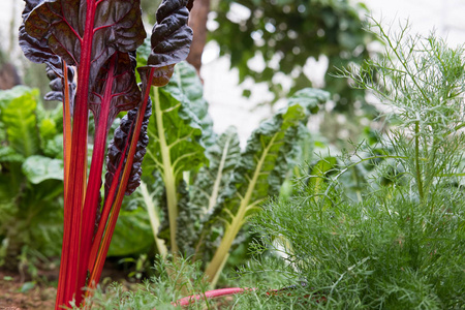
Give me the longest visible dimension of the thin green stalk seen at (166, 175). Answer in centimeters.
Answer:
31.2 cm
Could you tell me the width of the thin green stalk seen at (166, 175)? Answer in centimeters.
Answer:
1.5 cm
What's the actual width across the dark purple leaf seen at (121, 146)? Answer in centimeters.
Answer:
5.3 cm
